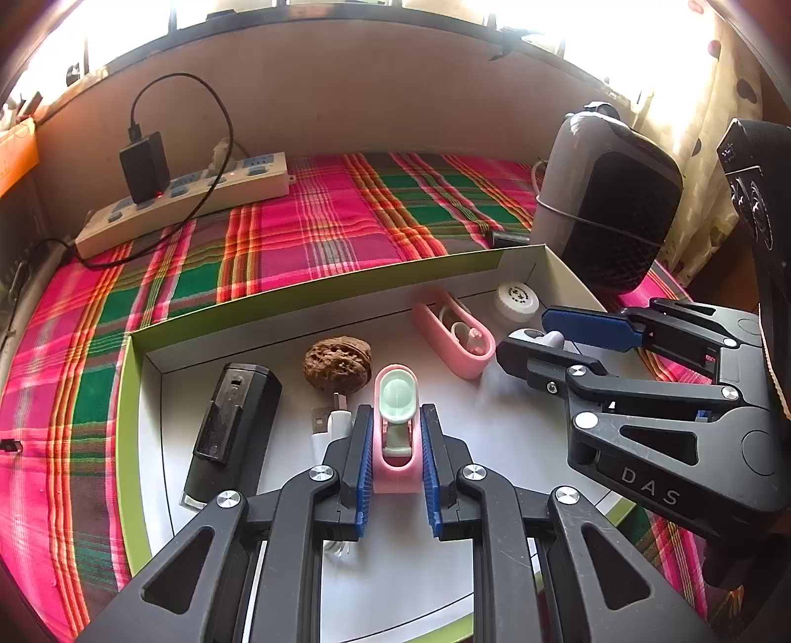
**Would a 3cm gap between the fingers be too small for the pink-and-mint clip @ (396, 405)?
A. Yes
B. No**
B. No

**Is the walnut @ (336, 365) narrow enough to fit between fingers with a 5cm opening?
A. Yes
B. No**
A. Yes

